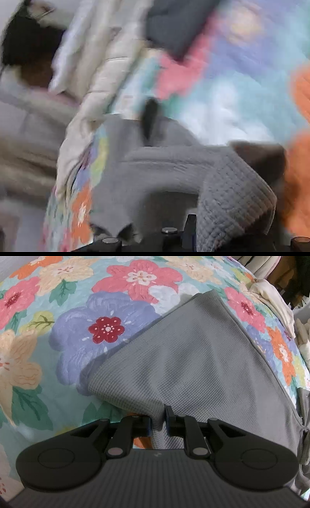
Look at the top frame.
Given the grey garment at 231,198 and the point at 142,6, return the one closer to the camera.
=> the grey garment at 231,198
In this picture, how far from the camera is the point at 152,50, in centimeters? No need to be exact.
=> 52 centimeters
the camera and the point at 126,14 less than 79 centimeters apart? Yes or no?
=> yes
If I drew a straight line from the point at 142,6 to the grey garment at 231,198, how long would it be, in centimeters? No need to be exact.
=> 53 centimeters
